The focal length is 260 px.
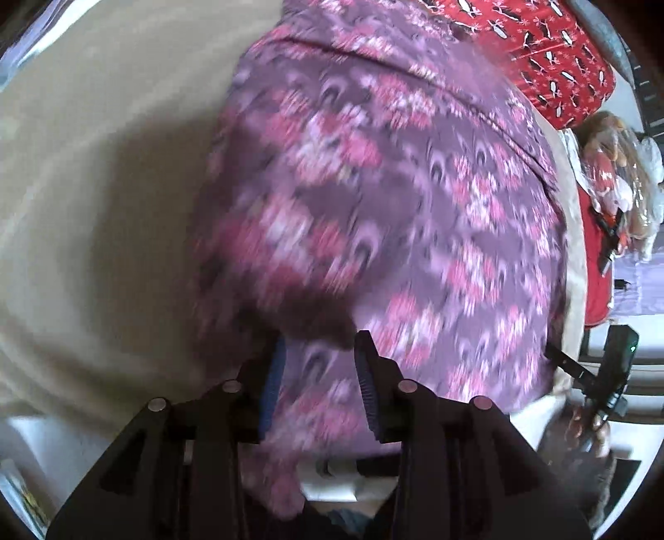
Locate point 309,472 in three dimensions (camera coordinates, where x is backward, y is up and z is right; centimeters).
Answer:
(-11.6, -11.7, -0.7)

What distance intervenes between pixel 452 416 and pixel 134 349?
12.9cm

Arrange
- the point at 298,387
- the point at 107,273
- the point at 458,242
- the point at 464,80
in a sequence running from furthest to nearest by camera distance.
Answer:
the point at 464,80 → the point at 458,242 → the point at 298,387 → the point at 107,273

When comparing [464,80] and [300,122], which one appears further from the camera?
[464,80]

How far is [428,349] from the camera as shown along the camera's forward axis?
129 millimetres

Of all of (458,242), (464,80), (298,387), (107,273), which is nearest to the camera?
(107,273)

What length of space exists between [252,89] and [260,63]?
0.98 inches

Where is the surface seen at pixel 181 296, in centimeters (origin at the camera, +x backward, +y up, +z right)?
(-9.8, -1.1, -6.0)

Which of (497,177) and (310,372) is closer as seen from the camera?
(310,372)

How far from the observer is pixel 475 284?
147 millimetres

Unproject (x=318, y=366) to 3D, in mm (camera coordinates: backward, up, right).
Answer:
(-116, -45, -1)

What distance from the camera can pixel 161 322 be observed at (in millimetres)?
94

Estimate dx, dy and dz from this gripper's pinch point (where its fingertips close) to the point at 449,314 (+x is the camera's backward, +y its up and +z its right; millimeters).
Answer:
(-4, 10, 75)

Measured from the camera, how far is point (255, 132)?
110mm

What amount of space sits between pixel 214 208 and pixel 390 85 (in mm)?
140

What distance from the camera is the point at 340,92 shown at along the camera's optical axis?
0.12 metres

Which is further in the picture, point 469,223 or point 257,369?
point 469,223

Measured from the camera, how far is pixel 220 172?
105 millimetres

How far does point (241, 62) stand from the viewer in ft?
0.35

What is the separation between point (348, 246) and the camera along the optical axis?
12.0 centimetres

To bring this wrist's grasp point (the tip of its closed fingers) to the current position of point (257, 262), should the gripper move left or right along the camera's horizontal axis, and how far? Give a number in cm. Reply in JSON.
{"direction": "left", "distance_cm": 2.7}

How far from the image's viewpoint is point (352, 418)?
121 mm

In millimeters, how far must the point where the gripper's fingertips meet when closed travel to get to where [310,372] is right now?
21

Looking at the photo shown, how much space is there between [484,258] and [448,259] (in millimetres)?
43

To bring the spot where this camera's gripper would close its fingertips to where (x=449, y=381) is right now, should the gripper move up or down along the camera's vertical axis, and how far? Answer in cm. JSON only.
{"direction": "down", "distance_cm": 3.6}

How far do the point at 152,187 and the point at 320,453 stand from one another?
0.16 m

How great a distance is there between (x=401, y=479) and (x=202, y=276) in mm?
102
